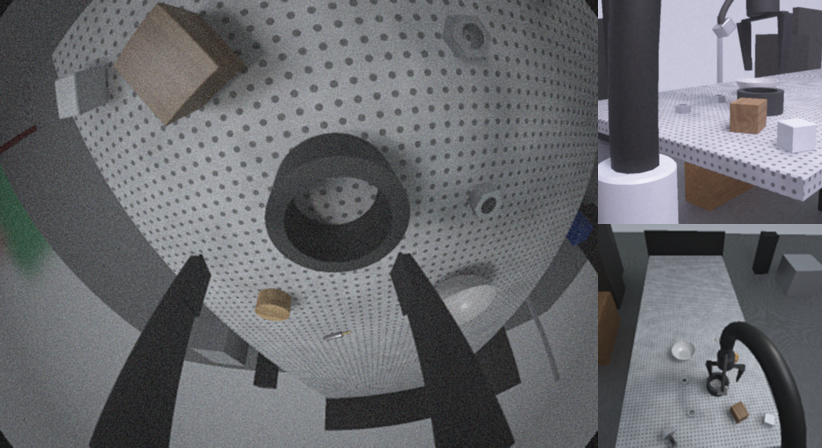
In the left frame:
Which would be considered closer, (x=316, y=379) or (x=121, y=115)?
(x=121, y=115)

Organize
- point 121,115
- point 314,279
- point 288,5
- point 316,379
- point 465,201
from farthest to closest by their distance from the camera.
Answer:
1. point 316,379
2. point 314,279
3. point 465,201
4. point 121,115
5. point 288,5

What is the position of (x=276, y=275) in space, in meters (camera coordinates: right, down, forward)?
(-0.027, 0.064, 0.272)

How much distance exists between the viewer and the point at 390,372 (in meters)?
0.601

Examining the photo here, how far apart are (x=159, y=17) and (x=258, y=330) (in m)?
0.449

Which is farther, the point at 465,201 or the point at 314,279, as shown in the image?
the point at 314,279

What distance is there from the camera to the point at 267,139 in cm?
16.6

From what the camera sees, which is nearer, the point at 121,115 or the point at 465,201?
the point at 121,115

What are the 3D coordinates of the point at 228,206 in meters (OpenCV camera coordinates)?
(-0.068, -0.017, 0.209)

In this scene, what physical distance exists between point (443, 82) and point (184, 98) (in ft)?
0.577

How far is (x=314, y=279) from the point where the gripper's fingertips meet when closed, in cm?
16.5

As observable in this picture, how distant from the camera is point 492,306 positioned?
32.2 centimetres

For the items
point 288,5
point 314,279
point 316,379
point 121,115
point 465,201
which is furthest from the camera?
point 316,379

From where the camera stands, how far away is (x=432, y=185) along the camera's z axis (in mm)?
178

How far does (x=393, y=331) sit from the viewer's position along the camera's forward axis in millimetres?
370

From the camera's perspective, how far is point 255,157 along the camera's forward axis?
17.6cm

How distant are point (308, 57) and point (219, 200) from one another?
0.147 m

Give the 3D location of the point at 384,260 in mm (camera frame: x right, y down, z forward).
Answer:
(98, 42, 243)

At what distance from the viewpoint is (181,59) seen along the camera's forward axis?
86 mm

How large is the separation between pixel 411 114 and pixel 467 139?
0.059 metres

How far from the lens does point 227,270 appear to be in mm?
273

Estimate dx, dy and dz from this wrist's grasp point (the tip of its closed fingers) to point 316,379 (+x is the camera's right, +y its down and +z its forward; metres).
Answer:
(0.059, 0.519, 0.541)

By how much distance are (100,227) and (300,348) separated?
231.0 centimetres

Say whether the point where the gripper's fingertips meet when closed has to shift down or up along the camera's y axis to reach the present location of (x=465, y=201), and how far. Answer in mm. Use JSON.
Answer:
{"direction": "up", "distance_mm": 45}

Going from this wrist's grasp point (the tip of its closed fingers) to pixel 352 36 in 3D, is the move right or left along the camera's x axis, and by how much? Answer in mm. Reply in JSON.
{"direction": "right", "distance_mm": 34}

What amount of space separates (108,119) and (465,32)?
1.050 ft

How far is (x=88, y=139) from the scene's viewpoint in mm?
160
